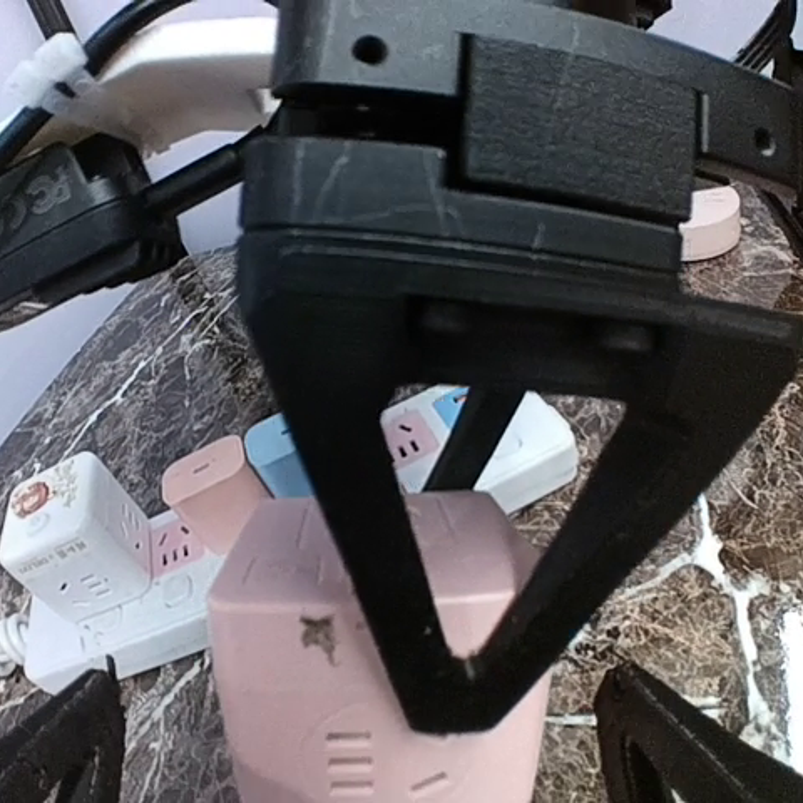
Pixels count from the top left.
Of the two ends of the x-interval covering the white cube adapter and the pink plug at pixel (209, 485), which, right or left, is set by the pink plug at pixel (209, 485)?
right
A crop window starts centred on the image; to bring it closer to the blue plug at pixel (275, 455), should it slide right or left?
left
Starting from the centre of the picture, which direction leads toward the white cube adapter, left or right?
left
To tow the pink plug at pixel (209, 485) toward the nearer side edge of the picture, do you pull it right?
no
